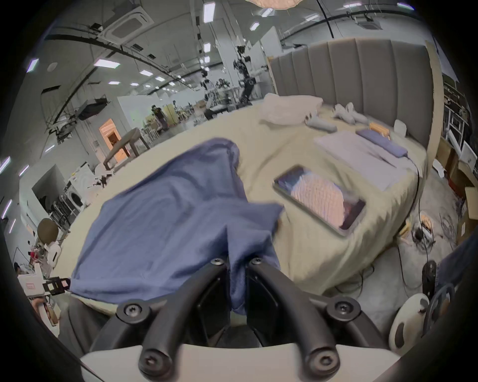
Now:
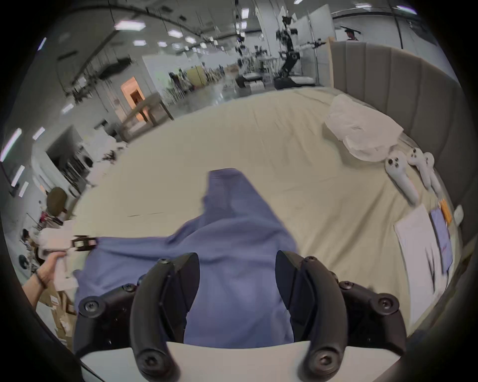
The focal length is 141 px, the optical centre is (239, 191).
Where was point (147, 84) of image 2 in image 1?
[123, 125]
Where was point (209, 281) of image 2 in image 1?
[182, 193]
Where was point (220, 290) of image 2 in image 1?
[189, 193]
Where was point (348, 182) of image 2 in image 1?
[271, 135]
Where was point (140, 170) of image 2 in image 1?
[132, 175]
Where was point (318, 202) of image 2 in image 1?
[250, 146]
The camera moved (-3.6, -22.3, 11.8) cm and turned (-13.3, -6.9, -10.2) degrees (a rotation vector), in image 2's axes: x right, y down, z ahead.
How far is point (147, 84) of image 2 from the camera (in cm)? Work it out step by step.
In image 1: (123, 125)
Lens distortion: too large to triangulate
Estimated depth ≈ 435.9 cm
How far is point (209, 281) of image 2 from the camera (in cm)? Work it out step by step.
In image 1: (182, 193)
Lens distortion: too large to triangulate
Estimated depth ≈ 18.5 cm
